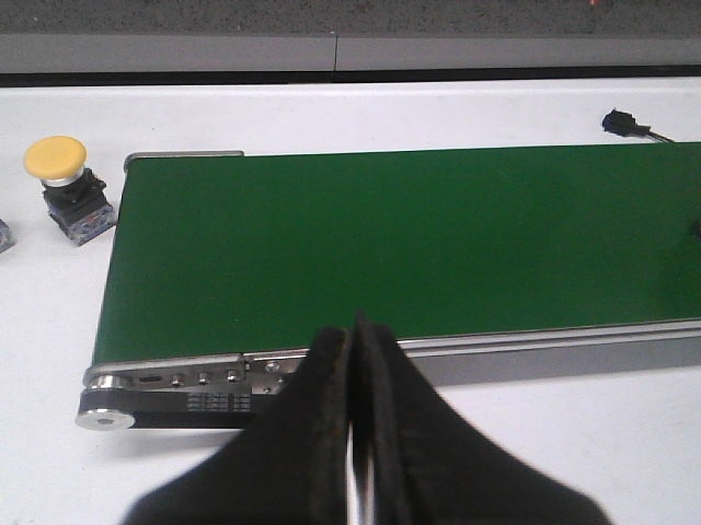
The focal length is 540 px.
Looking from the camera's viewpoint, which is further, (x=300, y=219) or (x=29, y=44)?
(x=29, y=44)

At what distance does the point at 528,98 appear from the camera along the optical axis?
0.55 metres

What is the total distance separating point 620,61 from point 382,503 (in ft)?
2.02

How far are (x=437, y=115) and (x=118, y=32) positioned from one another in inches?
11.67

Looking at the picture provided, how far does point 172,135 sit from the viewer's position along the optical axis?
47.9cm

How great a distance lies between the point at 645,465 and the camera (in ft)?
1.09

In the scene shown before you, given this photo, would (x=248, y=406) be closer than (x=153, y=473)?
Yes

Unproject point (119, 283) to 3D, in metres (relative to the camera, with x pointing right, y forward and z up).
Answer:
(-0.132, 0.307, -0.026)

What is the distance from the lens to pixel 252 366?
0.29m

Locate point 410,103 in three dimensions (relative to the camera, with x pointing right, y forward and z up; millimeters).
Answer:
(58, 530, 133)

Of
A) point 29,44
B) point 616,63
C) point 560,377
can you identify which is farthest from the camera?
point 616,63

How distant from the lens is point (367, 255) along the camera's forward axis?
33.2 centimetres

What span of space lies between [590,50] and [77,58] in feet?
1.64

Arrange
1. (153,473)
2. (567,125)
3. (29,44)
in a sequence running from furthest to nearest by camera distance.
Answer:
(567,125) > (29,44) > (153,473)

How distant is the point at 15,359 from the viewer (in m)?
0.34

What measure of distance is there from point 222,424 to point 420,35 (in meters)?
0.39

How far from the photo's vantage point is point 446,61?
0.55 meters

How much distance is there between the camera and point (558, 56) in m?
0.56

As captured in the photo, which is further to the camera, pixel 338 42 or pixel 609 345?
pixel 338 42

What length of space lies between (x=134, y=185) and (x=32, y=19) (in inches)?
8.59

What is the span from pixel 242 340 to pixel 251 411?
0.04m

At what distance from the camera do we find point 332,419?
7.8cm

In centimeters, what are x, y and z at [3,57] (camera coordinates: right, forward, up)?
(-31.0, 48.2, 16.1)
